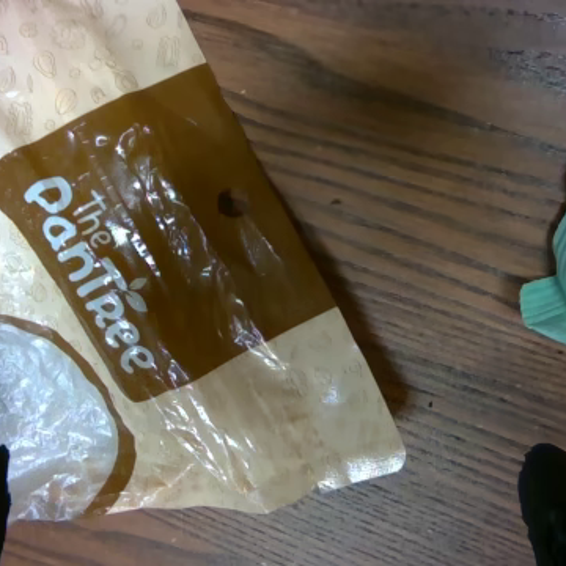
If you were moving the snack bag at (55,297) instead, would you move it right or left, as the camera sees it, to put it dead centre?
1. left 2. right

2

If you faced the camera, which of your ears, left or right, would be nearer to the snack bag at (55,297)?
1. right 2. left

1

